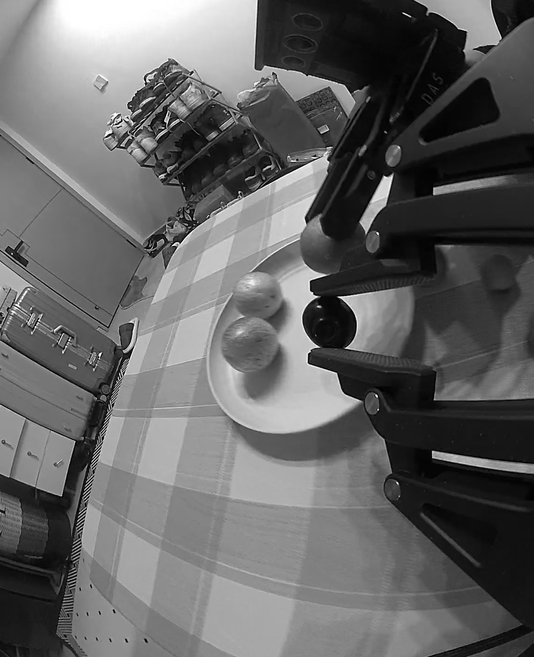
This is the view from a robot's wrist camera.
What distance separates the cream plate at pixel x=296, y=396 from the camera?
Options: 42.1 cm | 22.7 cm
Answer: 22.7 cm
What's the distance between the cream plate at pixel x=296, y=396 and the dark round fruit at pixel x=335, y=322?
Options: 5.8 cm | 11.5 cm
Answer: 11.5 cm
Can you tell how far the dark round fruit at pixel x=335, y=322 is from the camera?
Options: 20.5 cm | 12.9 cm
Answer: 12.9 cm
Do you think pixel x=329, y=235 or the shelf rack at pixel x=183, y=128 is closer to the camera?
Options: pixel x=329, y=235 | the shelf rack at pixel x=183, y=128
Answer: pixel x=329, y=235
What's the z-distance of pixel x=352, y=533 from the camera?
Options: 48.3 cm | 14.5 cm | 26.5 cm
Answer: 14.5 cm
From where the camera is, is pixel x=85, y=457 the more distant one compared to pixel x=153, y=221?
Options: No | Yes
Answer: No
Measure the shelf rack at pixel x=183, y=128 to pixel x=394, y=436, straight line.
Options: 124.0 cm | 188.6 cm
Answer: 188.6 cm
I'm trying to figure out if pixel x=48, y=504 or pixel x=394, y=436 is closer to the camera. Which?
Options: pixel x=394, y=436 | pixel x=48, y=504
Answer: pixel x=394, y=436
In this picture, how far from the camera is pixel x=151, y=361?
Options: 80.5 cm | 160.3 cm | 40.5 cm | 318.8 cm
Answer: 40.5 cm
